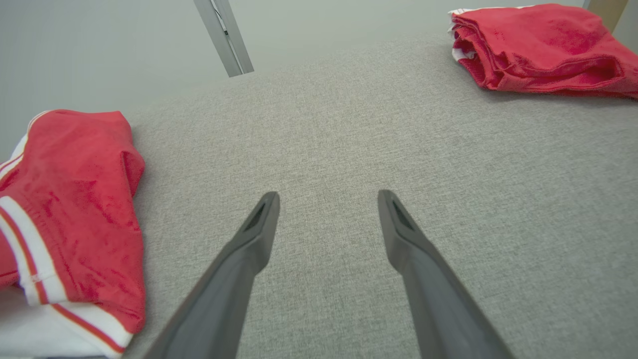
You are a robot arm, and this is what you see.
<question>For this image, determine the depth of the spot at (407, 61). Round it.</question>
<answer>Somewhere near 30 cm.</answer>
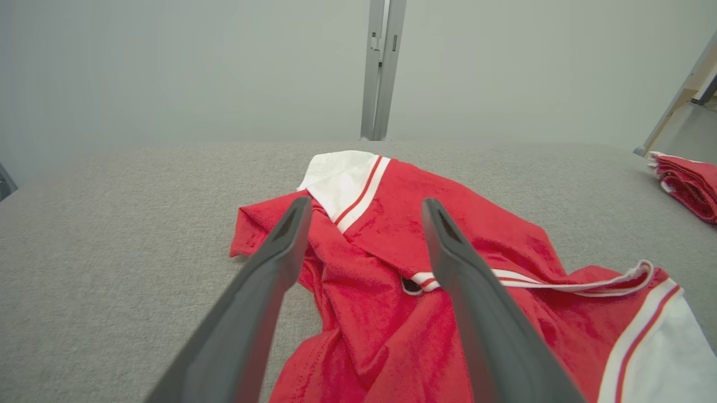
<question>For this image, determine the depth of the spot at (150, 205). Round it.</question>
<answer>Somewhere near 29 cm.</answer>
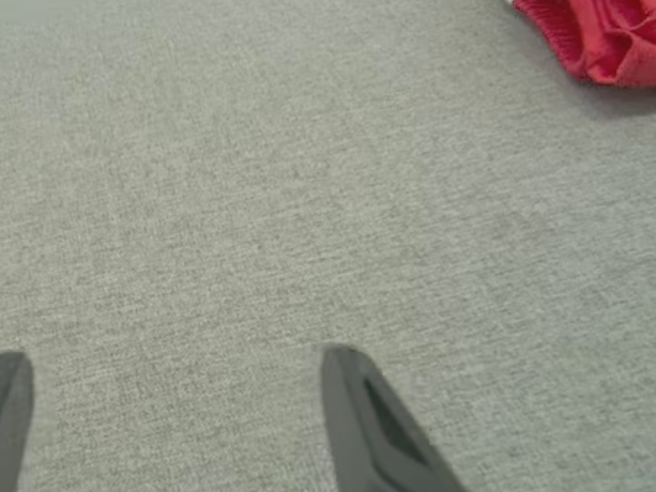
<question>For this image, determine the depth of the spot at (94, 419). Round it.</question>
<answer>Somewhere near 17 cm.</answer>
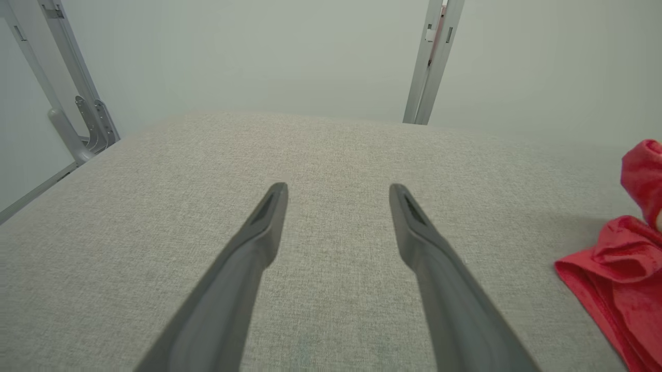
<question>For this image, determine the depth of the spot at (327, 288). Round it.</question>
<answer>Somewhere near 19 cm.</answer>
